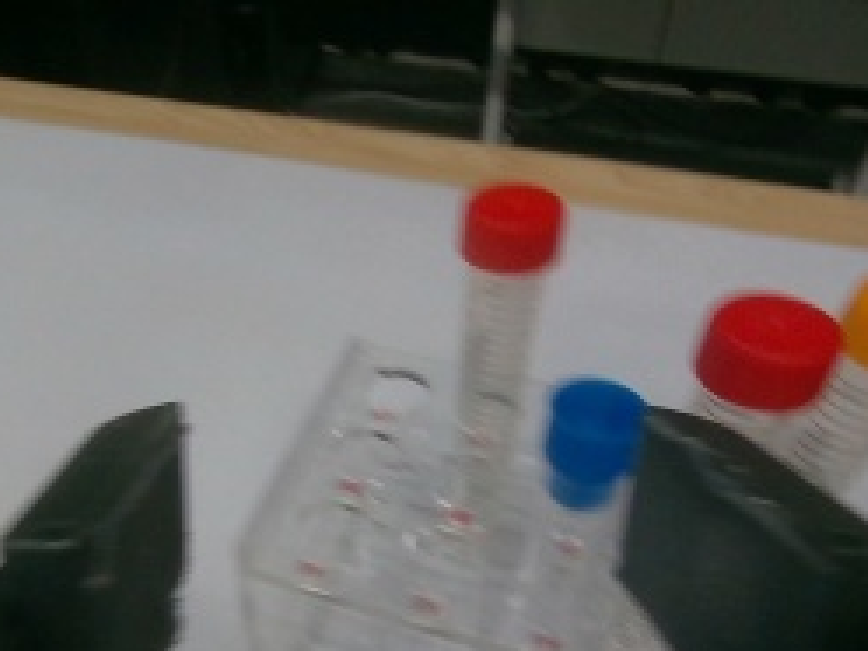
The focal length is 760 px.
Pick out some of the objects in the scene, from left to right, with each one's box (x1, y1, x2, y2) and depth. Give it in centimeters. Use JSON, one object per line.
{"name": "test tube with red cap", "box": [458, 182, 567, 497], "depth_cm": 14.6}
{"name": "test tube with red cap", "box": [693, 294, 844, 448], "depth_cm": 11.8}

